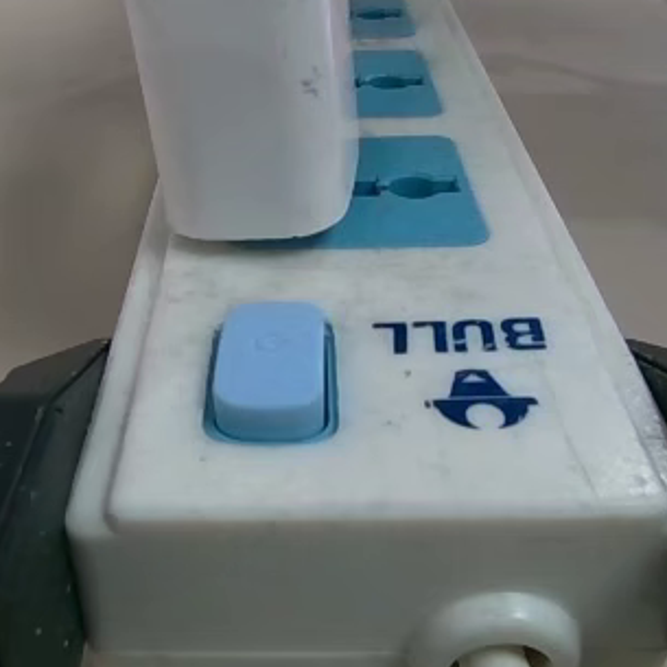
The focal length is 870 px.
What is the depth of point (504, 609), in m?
0.08
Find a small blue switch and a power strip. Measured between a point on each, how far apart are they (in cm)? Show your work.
Small blue switch: pixel (272, 364), depth ≈ 8.6 cm
Power strip: pixel (490, 490), depth ≈ 7.7 cm
Offset across the image ≈ 2.2 cm
Depth offset = 8.6 − 7.7 = 0.9 cm
Total distance = √(offset across the image² + depth offset²) = √(2.2² + 0.9²) = 2.4 cm
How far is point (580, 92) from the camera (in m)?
0.26
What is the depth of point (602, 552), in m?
0.07
